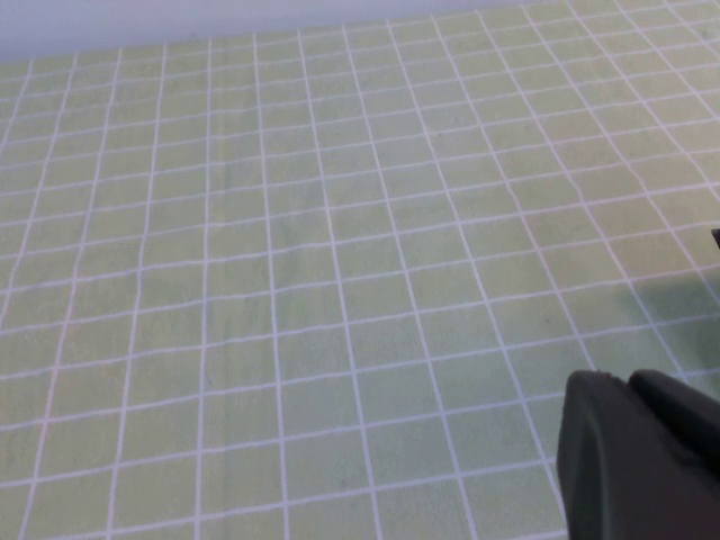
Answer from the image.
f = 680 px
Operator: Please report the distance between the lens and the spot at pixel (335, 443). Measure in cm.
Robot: 39.5 cm
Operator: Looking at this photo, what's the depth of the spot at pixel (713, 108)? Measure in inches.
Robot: 22.8 in
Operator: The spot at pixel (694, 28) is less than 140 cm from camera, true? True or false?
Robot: true
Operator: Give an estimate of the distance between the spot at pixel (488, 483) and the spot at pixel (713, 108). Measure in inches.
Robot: 15.8 in
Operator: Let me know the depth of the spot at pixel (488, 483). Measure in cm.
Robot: 37.1 cm
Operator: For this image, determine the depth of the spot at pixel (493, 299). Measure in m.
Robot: 0.458 m
